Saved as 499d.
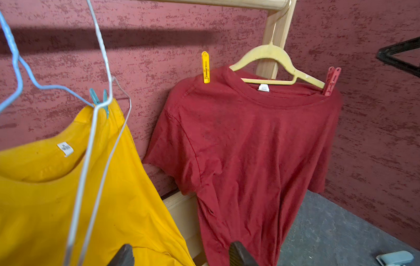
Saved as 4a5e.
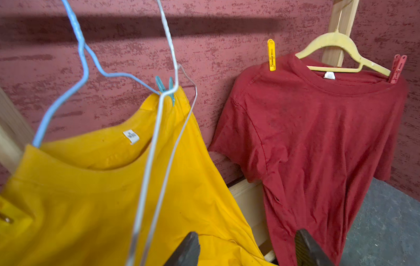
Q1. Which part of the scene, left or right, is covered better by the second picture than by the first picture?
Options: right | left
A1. left

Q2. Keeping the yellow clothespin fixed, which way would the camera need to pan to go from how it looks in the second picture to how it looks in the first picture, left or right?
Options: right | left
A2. right

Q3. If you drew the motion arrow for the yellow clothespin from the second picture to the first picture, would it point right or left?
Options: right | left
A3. left

